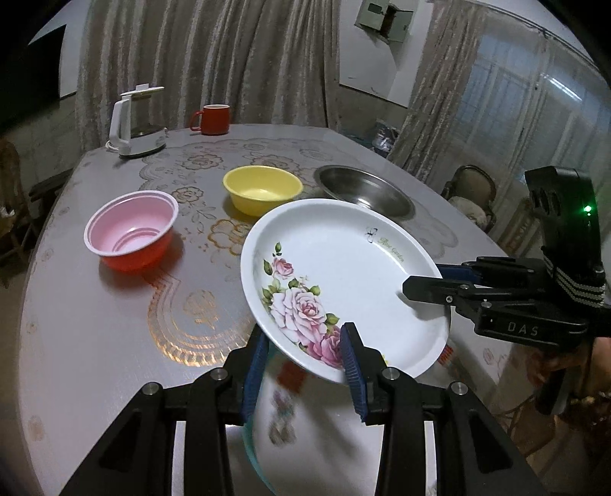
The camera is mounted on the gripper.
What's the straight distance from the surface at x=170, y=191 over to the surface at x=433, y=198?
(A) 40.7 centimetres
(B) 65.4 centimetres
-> B
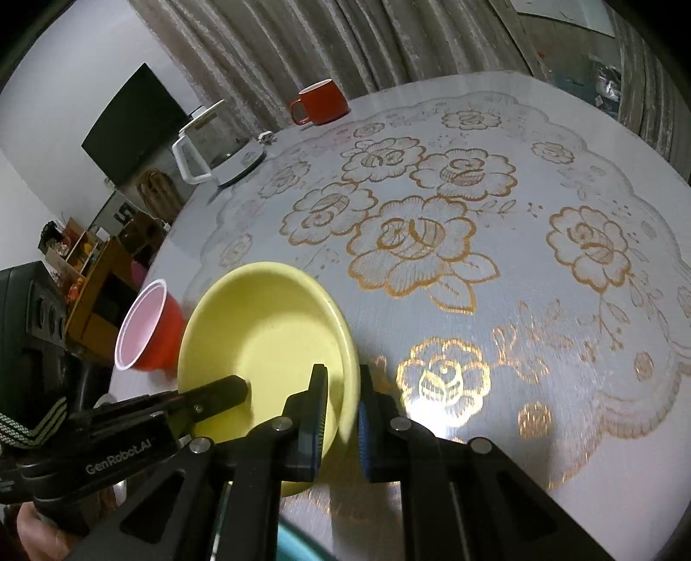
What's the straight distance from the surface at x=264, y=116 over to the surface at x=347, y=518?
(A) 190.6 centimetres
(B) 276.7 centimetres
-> A
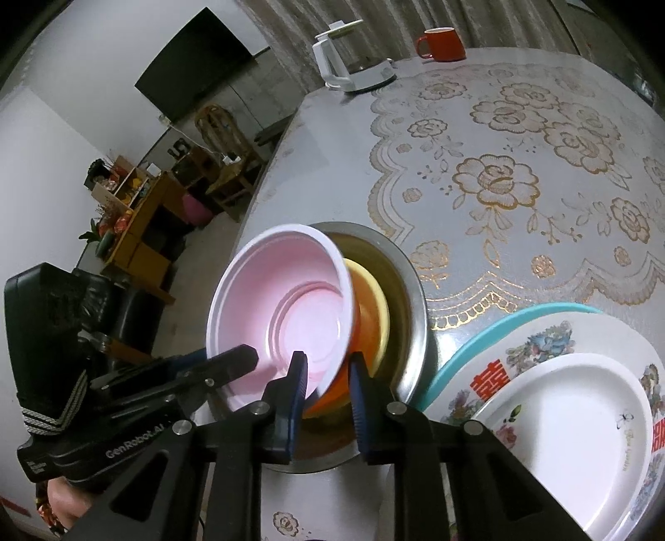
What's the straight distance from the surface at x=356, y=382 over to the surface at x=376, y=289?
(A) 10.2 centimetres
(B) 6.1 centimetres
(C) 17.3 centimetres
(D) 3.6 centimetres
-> B
